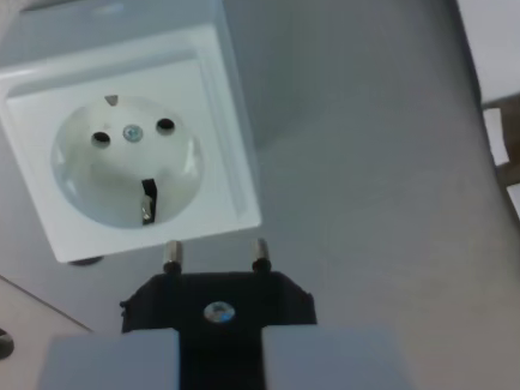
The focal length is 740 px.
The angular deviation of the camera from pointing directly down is 31 deg.
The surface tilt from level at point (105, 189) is 67 deg.
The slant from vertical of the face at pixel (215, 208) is 84 deg.
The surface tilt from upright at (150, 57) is 60 deg.
